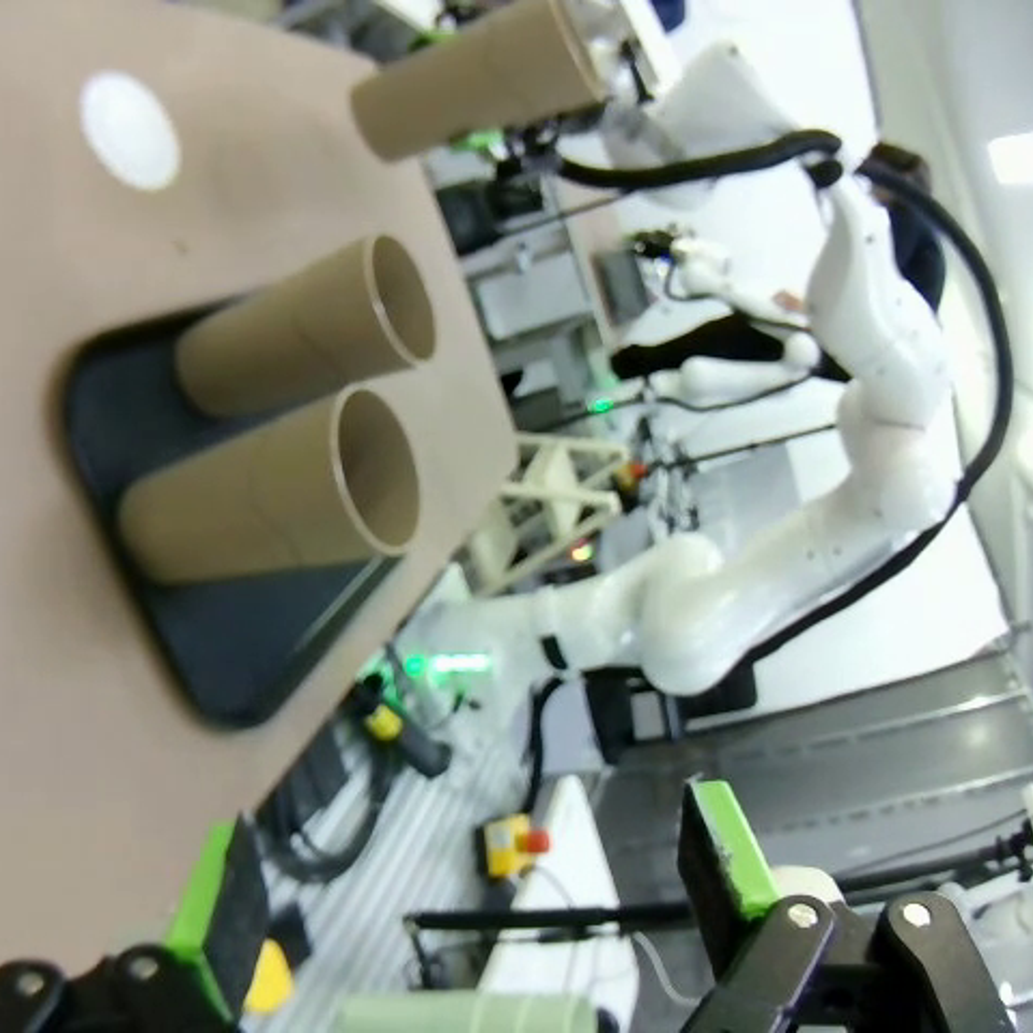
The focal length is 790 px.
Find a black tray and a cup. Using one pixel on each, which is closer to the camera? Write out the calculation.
Black tray: at (242, 640), depth ≈ 50.9 cm
Cup: at (347, 321), depth ≈ 42.6 cm
Compare the depths: 42.6 < 50.9
Closer: cup
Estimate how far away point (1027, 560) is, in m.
3.434
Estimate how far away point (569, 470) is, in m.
2.215
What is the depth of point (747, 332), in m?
2.215
